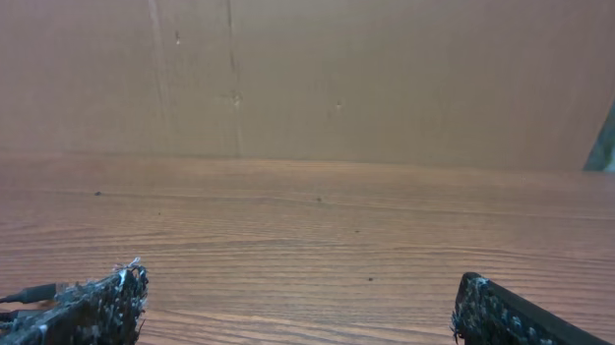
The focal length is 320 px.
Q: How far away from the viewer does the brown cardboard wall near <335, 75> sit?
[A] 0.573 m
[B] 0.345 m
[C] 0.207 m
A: [A]
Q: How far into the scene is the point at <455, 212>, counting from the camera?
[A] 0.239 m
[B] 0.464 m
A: [B]
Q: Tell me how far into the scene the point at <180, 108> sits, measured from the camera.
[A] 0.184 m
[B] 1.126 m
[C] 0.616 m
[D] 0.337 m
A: [C]
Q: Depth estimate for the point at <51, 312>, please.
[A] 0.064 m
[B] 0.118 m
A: [A]
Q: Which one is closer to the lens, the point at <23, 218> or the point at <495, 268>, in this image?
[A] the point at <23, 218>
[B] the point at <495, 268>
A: [B]
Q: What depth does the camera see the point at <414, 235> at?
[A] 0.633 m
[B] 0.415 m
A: [B]
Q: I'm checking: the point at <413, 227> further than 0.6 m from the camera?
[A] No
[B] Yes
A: [A]
